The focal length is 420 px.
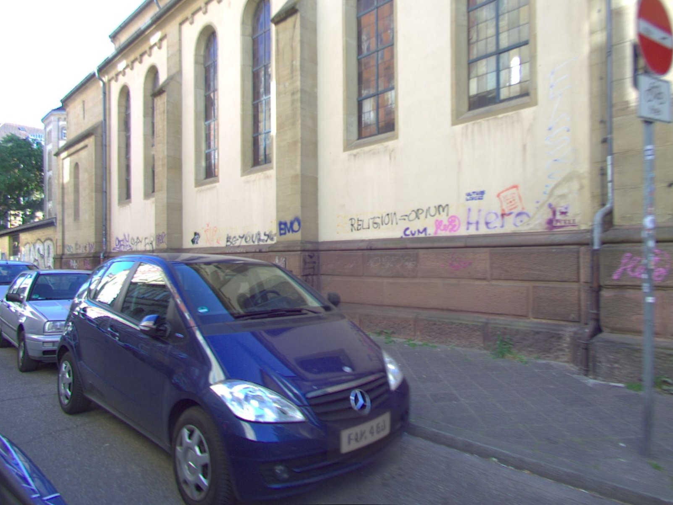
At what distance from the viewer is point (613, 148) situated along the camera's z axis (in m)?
5.12

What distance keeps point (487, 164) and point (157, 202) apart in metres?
10.3

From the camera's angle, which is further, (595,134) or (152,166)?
(152,166)

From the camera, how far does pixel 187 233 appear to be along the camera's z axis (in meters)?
12.7

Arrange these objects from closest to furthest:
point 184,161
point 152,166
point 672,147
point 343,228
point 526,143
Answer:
1. point 672,147
2. point 526,143
3. point 343,228
4. point 184,161
5. point 152,166

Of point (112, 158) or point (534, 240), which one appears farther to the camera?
point (112, 158)

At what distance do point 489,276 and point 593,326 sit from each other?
1.55m

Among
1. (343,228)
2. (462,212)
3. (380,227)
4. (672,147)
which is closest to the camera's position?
(672,147)

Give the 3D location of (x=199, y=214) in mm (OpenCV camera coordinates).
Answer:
(-3948, -1059, 12257)

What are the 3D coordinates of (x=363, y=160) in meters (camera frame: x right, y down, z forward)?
(0.52, -1.70, 7.96)

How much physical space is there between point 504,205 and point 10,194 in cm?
4901

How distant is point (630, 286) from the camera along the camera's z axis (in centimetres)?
456

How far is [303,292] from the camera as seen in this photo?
4010mm

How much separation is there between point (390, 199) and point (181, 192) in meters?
7.90

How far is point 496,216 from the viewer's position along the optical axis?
6181mm

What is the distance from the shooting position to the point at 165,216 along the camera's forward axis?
12.7 metres

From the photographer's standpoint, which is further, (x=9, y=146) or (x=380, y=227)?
(x=9, y=146)

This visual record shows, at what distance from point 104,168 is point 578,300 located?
17580mm

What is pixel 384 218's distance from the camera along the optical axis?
7.66 m

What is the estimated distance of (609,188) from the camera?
5.10 metres

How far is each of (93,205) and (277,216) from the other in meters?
11.7

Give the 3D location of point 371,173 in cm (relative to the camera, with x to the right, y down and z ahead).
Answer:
(65, -144, 785)

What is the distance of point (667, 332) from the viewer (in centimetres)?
432
